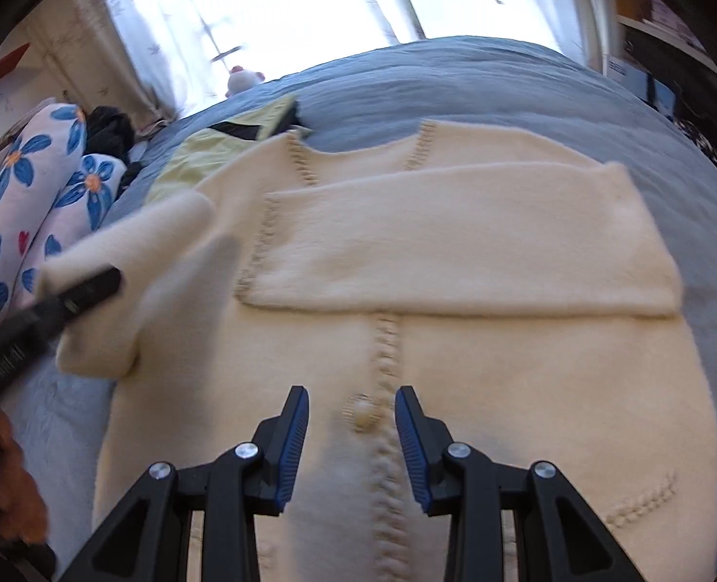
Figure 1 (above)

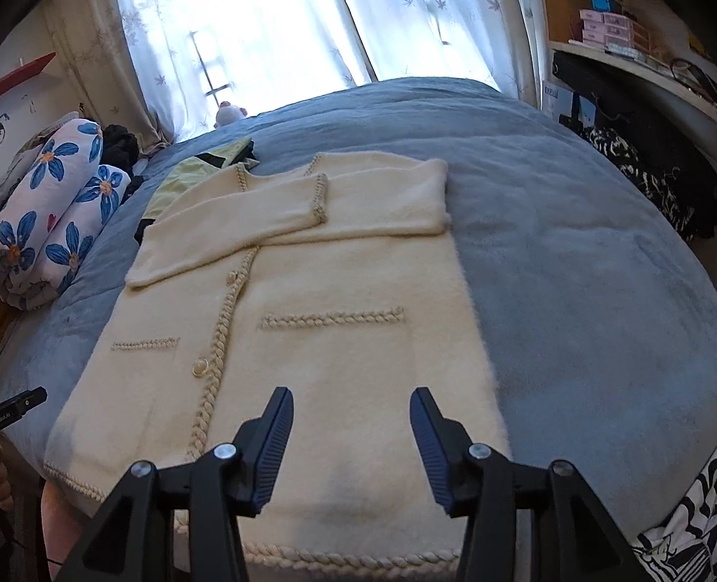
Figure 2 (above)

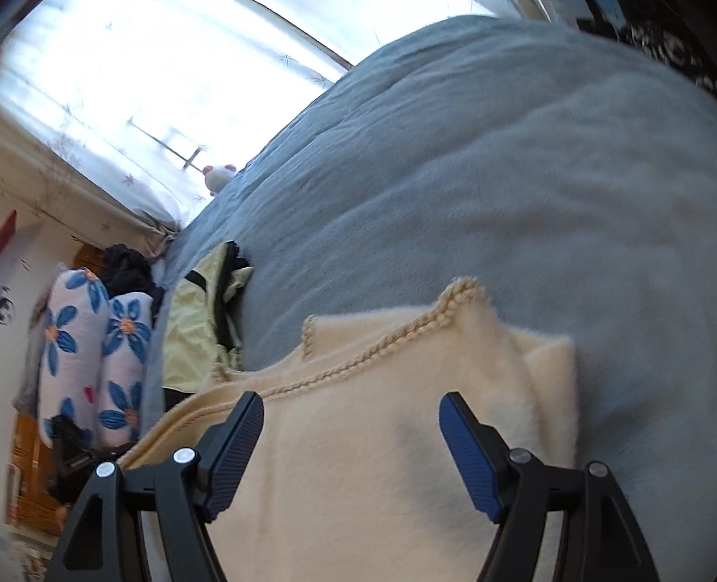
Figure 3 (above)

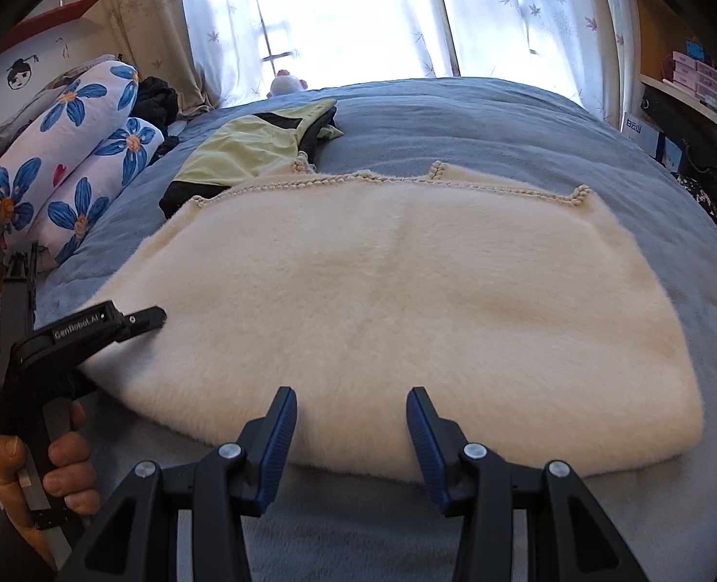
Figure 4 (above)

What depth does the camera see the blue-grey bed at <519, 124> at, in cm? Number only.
48.2

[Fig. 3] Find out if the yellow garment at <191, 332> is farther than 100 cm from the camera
No.

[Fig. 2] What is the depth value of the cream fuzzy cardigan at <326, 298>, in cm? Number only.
30.2

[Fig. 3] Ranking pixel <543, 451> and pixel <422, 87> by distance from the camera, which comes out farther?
pixel <422, 87>

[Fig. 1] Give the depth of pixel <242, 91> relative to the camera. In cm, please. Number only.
93.5

